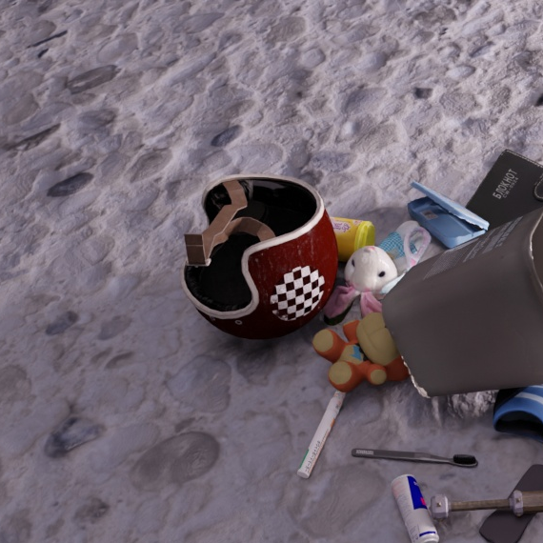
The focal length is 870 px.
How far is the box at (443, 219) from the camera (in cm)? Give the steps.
Opposite edges: (411, 182), (488, 229)
True size across the view ≈ 13.6 cm
Apparent size = √((488 - 411)² + (229 - 182)²) = 90 px
Distance = focal length · true size / apparent size = 870 · 13.6 / 90 = 131.5 cm
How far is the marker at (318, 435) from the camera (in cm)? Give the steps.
Opposite edges: (340, 391), (301, 478)
True size across the view ≈ 12.7 cm
Apparent size = √((340 - 301)² + (478 - 391)²) = 95 px
Distance = focal length · true size / apparent size = 870 · 12.7 / 95 = 116.3 cm
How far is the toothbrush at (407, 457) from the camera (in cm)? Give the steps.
Opposite edges: (351, 450), (478, 462)
True size across the view ≈ 16.3 cm
Apparent size = √((478 - 351)² + (462 - 450)²) = 128 px
Distance = focal length · true size / apparent size = 870 · 16.3 / 128 = 110.8 cm
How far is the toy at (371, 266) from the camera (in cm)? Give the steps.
Opposite edges: (412, 219), (331, 325)
True size across the view ≈ 19.5 cm
Apparent size = √((412 - 331)² + (325 - 219)²) = 133 px
Distance = focal length · true size / apparent size = 870 · 19.5 / 133 = 127.6 cm
